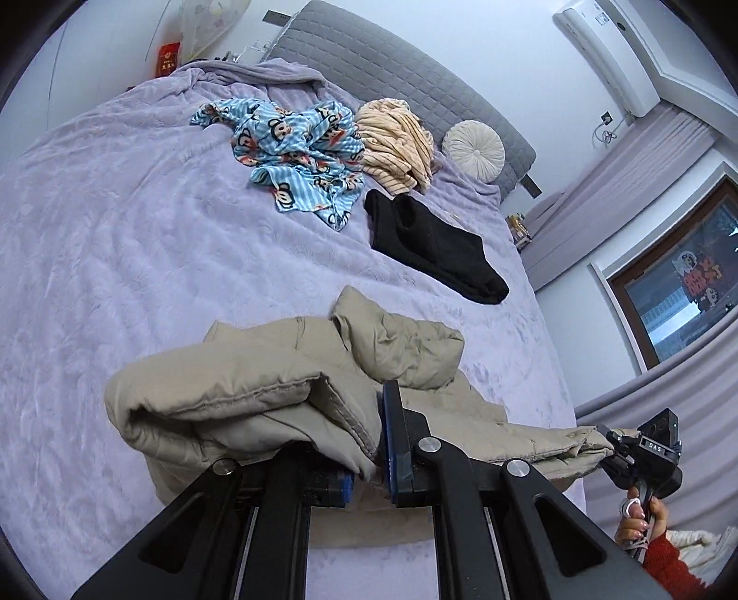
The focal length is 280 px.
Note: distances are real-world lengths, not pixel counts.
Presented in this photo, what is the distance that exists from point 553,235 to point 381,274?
1591 millimetres

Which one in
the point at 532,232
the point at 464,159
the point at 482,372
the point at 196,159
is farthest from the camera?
the point at 532,232

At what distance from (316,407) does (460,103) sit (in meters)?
1.670

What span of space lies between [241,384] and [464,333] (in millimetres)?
615

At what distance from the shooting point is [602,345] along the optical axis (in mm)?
1149

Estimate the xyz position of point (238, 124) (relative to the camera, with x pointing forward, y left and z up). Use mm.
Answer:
(528, 326, 468)

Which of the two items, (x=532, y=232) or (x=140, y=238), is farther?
(x=532, y=232)

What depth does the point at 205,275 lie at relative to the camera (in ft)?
1.150

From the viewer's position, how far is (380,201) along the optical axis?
67.0cm

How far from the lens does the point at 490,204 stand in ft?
4.200

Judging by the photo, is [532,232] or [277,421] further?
[532,232]

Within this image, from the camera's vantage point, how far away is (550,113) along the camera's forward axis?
1194mm

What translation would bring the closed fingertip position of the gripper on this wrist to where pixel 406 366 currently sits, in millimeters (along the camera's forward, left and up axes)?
(296, -54, -44)

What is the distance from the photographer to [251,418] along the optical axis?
7.2 cm

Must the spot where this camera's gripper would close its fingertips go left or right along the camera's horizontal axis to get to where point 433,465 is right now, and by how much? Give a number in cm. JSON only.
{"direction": "right", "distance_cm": 1.8}

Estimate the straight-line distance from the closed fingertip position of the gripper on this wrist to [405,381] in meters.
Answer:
0.306

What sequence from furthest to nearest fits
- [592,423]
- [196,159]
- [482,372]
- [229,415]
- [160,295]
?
[592,423] → [482,372] → [196,159] → [160,295] → [229,415]

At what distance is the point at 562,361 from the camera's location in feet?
4.398

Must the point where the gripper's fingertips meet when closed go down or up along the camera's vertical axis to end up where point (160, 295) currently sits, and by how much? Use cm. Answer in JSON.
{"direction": "up", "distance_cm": 6.0}

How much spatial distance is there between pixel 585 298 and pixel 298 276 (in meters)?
1.652

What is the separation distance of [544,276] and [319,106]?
5.392 feet

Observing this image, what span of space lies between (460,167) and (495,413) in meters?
1.233

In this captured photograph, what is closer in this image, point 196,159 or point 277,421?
point 277,421

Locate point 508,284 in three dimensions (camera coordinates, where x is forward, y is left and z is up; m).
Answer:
(0.989, -0.523, 0.116)

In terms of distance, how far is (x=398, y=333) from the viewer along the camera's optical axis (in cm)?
44.1

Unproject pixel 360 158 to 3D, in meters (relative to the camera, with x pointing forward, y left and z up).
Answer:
(0.735, 0.030, 0.453)

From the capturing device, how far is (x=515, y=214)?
1886 millimetres
